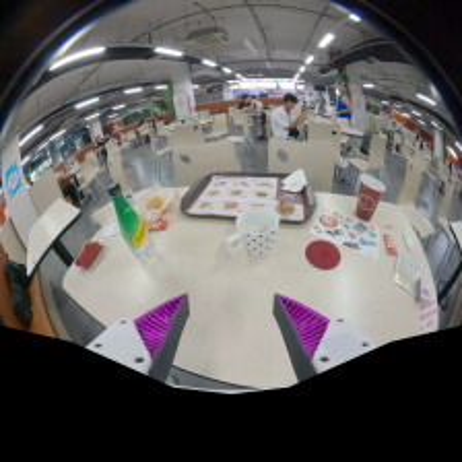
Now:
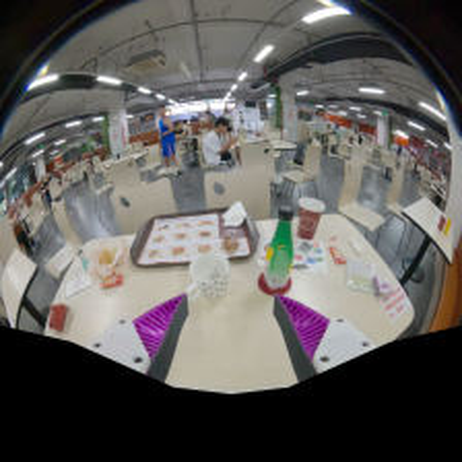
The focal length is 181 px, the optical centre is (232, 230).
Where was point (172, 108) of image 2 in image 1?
[240, 82]
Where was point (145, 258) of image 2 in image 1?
[195, 208]
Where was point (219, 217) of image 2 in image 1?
[279, 181]
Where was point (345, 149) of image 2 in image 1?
[408, 150]
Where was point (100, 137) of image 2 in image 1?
[163, 103]
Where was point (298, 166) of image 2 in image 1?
[363, 155]
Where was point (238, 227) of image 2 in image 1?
[296, 193]
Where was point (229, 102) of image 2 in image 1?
[299, 83]
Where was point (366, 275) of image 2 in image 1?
[412, 274]
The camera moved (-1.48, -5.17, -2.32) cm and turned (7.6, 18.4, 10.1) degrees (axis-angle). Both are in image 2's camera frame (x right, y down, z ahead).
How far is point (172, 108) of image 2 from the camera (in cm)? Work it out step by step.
Match in image 1: (240, 82)
Lens distortion: too large to triangulate
Depth ≈ 574.4 cm
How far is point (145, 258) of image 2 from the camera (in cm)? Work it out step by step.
Match in image 1: (195, 208)
Lens distortion: too large to triangulate
Depth ≈ 53.1 cm
